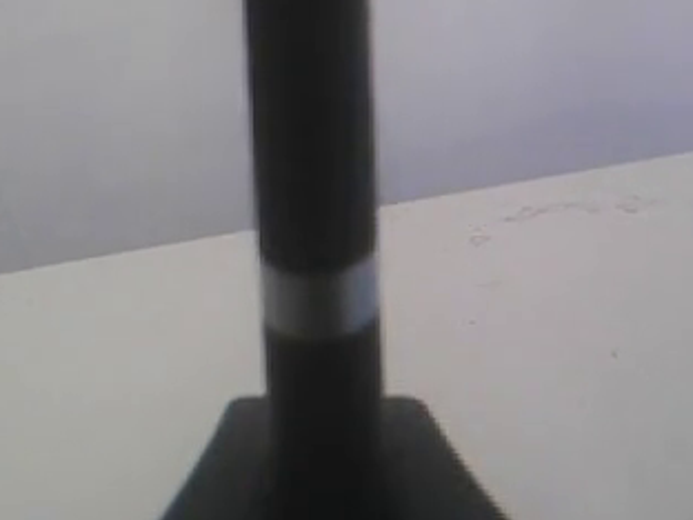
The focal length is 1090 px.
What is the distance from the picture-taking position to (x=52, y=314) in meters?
0.49

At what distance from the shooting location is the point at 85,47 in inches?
21.31

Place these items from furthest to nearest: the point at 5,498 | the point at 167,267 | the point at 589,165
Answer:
the point at 589,165
the point at 167,267
the point at 5,498

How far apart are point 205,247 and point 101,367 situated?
0.298 ft

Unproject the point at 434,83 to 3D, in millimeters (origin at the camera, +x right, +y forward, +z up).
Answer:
(46, 574, 93)

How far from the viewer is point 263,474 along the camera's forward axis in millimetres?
108

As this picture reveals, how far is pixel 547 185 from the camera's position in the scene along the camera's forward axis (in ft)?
1.75

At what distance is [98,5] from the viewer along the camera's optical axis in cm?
52.9

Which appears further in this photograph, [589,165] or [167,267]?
[589,165]

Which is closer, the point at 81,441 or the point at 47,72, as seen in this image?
the point at 81,441

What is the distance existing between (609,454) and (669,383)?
4.4cm

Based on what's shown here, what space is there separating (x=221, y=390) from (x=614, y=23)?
287 mm

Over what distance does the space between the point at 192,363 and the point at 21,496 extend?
8.6 cm

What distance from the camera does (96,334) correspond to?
47.6 centimetres

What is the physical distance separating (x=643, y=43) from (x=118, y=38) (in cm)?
27.1

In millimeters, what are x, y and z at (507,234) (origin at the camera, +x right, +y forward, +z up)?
(73, 502, 12)

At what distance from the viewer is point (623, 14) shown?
563 mm

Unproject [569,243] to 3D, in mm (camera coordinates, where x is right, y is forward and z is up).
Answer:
(99, 492, 8)

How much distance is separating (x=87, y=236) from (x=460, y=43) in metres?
0.23

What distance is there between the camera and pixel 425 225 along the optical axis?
0.52 metres

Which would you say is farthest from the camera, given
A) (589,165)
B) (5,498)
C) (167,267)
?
(589,165)

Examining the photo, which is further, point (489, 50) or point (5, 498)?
point (489, 50)

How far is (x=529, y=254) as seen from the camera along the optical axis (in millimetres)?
488
